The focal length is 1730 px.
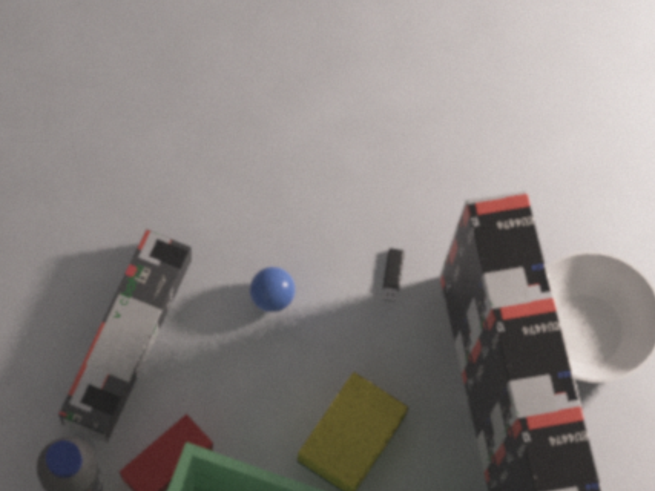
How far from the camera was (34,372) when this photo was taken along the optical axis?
1586 mm

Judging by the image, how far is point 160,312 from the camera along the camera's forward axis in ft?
5.170

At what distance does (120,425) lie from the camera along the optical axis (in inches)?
61.93

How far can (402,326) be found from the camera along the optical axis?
1623mm

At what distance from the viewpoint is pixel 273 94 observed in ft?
5.579

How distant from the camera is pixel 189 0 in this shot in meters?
1.732

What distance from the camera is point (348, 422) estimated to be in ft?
5.108

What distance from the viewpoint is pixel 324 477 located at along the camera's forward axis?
155.8 cm
